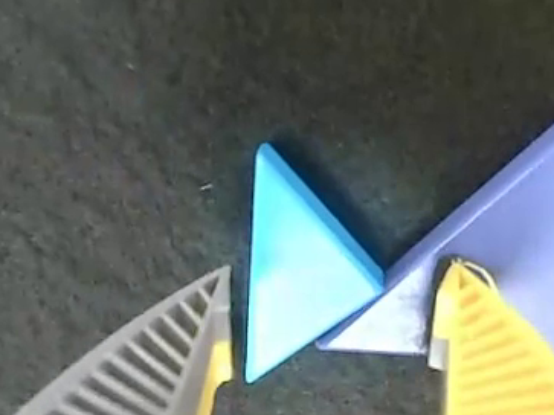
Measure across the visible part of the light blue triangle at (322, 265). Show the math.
Physical size ≈ 2.3 cm
Edges: (248, 262), (380, 268)
Apparent size = √((380 − 248)² + (268 − 262)²) = 132 px
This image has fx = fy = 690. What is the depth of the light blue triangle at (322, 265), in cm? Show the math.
Depth = focal length × physical size / apparent size = 690 × 2.3 / 132 = 12.0 cm
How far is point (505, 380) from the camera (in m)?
0.095
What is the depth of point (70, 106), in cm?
12.5
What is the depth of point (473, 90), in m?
0.110
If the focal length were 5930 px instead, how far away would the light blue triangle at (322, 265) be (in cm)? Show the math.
Depth = focal length × physical size / apparent size = 5930 × 2.3 / 132 = 103.3 cm
